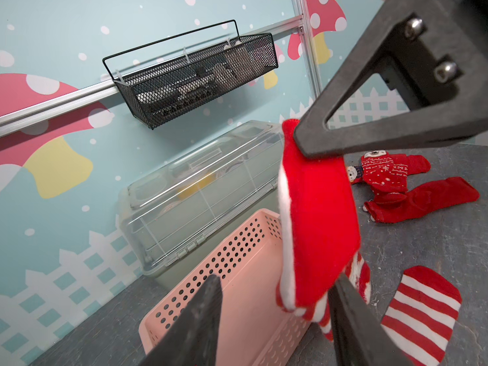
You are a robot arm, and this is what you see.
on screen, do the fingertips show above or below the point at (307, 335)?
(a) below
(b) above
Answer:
b
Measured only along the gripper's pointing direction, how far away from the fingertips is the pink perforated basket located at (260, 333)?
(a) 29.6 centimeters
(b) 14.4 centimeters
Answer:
b
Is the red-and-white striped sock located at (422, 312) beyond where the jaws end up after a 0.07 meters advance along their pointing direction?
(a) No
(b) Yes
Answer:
b
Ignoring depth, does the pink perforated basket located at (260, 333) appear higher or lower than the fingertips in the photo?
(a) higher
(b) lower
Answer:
b
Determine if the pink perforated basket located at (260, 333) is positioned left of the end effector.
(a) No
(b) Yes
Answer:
b
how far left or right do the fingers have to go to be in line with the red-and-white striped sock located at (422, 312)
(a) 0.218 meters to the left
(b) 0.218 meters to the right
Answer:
b
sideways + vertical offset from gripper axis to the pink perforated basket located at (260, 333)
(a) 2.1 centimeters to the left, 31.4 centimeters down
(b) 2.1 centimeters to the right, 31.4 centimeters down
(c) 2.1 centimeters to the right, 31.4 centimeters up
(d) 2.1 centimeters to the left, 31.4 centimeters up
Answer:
a
